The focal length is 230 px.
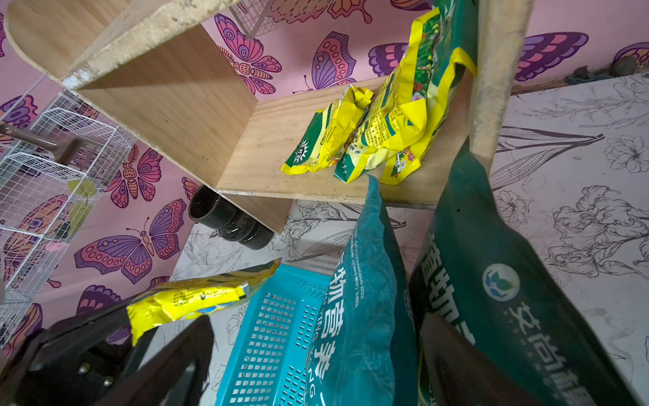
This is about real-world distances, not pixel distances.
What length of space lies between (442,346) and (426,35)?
0.207 meters

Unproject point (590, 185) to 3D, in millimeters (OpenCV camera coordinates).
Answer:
(417, -18, 350)

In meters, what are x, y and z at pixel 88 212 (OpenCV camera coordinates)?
(-0.481, 0.027, 0.476)

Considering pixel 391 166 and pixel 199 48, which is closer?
pixel 391 166

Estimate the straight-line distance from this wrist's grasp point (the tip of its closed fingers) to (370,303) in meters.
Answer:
0.093

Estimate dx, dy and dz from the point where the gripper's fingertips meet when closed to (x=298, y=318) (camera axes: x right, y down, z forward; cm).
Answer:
(-4.0, 16.9, 35.3)

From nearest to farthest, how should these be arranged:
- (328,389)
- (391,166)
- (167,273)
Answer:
(328,389) < (391,166) < (167,273)

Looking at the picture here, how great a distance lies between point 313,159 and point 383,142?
0.112 metres

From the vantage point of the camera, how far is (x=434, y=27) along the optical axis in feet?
0.606

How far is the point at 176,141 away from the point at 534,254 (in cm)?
41.0

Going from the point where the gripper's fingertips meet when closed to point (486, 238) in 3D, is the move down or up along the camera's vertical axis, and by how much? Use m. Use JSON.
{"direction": "up", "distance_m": 0.027}

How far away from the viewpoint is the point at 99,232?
0.598 metres

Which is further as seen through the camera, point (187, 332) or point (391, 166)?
point (391, 166)

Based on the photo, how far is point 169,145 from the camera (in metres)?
0.334

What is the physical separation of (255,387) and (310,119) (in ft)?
1.388

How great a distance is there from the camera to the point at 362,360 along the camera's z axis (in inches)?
5.58

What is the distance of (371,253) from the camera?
197 millimetres

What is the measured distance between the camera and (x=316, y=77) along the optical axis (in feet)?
1.919

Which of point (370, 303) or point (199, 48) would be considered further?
point (199, 48)

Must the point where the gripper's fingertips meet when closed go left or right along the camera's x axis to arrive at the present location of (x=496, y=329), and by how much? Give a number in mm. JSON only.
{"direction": "right", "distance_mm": 96}

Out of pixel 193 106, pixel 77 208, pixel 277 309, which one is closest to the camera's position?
pixel 193 106

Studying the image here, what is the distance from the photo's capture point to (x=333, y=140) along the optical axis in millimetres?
230

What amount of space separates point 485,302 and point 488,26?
132mm

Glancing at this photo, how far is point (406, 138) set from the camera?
0.176 meters

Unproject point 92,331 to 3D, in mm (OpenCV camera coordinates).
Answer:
(-162, 88, 163)

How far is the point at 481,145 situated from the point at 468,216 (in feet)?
0.148

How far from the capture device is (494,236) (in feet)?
0.452
